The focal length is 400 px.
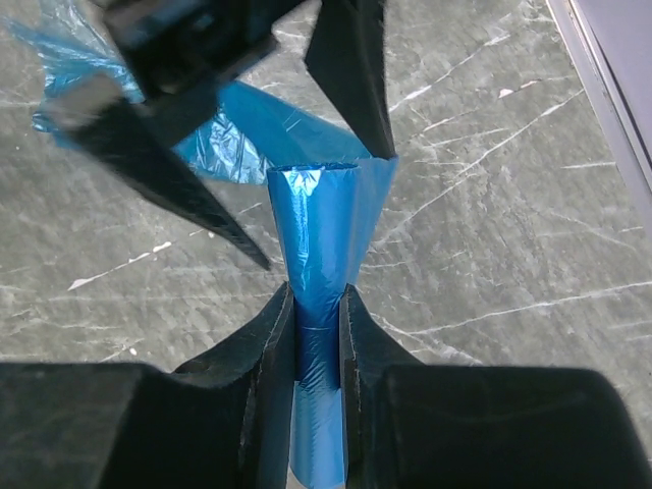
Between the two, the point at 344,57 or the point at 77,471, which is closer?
the point at 77,471

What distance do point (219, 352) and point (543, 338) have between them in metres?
0.456

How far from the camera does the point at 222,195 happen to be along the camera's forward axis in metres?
0.415

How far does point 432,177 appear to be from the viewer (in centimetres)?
43.7

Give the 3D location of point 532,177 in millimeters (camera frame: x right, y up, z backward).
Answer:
(223, 73, -448)

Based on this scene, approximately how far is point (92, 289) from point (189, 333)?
107 mm

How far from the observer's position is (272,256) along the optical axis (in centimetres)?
42.0

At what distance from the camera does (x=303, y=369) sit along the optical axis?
0.129 m

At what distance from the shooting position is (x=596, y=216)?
0.455 m

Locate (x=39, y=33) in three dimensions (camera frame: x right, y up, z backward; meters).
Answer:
(-0.296, 0.210, -0.399)

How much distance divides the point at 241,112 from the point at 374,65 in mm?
245

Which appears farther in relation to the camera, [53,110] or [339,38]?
[339,38]

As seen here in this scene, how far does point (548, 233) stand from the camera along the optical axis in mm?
449

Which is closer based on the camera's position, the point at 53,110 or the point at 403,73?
the point at 53,110

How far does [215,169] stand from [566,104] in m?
0.398

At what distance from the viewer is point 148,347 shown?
407 millimetres

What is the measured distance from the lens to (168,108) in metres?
0.165

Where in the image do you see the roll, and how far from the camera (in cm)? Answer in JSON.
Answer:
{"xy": [316, 219], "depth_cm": 11.8}
